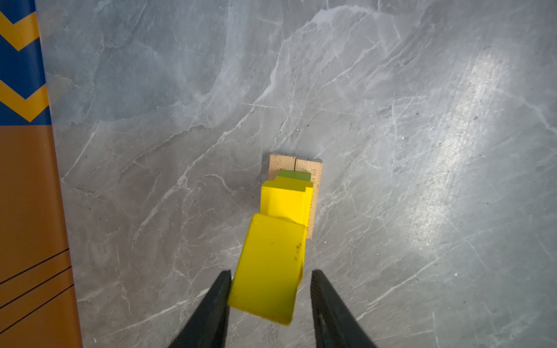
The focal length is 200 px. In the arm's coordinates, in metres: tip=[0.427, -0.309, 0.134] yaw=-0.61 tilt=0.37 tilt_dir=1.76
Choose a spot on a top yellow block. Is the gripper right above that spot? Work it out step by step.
Top yellow block: at (268, 240)
Going straight down, the gripper lands at: (270, 283)
Offset right in the image ≈ -0.002 m
Offset up in the image ≈ 0.020 m
Image right, in the arm's axes = (cos(yaw), sin(yaw)) = (cos(-0.61), sin(-0.61)) = (0.820, -0.573)
Image up, in the arm's axes = (-sin(yaw), cos(yaw)) = (0.573, 0.820)
Move = offset right × image right + offset up × image up = -0.002 × (0.820, -0.573) + 0.020 × (0.573, 0.820) = (0.010, 0.018) m
Goal = tip + move = (0.427, -0.309) + (0.010, 0.018) = (0.437, -0.291) m
Distance to move = √(0.010² + 0.018²) = 0.021 m
Lined up (within 0.02 m)? 0.021 ≥ 0.02, so no
